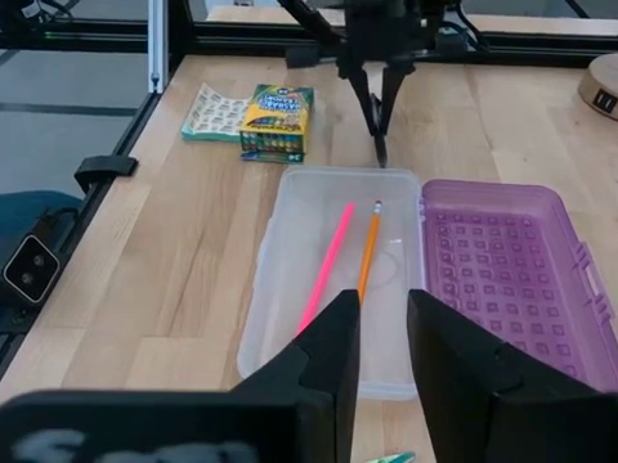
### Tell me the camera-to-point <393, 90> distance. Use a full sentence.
The distance from the camera to point <393, 90> is 430 millimeters.

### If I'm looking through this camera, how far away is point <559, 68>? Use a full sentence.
In this image, the depth of point <559, 68> is roughly 592 millimeters.

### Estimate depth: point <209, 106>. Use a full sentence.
Relative to the camera, point <209, 106> sits at a depth of 527 millimeters.

